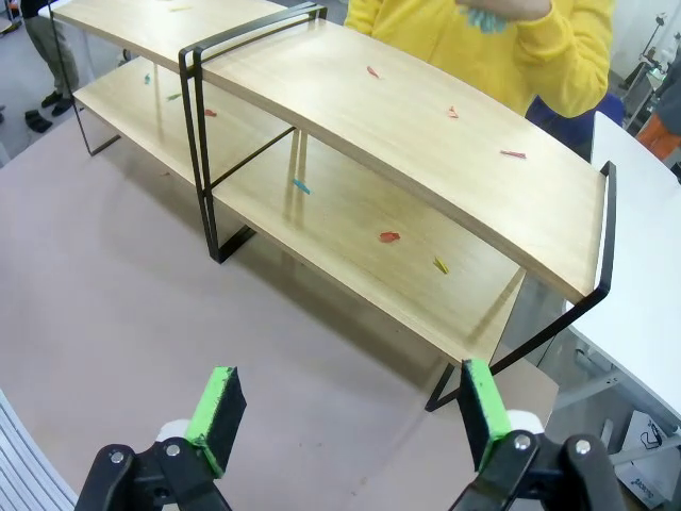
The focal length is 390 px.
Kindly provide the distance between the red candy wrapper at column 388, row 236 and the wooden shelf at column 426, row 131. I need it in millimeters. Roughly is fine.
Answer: 179 mm
